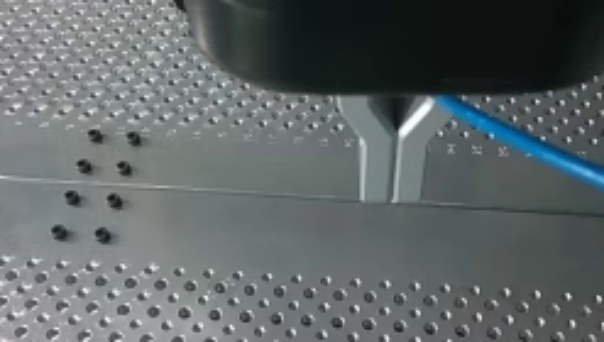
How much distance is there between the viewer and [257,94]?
61.3 centimetres

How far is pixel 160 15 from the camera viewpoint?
67.5cm

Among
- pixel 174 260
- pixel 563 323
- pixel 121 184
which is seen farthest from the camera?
pixel 121 184

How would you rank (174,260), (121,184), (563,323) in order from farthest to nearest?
(121,184) → (174,260) → (563,323)

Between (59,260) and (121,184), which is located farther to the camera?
(121,184)

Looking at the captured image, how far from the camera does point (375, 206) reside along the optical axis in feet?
1.77

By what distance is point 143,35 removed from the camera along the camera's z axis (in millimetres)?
659

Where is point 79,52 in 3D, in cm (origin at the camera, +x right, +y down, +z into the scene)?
(-19.1, -10.2, 64.7)

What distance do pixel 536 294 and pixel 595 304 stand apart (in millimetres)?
38

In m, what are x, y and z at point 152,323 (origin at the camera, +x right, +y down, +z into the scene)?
(-0.096, 0.098, 0.484)

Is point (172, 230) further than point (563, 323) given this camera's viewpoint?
Yes

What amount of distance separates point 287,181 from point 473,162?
14.3 cm

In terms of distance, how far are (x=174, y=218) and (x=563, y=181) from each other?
0.944ft

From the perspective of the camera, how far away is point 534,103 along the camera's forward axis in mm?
599

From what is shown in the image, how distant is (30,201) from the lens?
0.55 metres

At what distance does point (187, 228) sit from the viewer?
53.0 cm

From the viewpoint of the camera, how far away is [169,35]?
65.9 centimetres

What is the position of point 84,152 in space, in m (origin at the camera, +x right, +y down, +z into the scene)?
(-0.166, -0.014, 0.575)

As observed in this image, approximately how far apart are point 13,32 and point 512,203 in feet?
1.47

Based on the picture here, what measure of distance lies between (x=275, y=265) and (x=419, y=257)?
0.10 meters

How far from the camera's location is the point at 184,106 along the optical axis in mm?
604

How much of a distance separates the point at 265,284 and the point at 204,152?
0.415ft
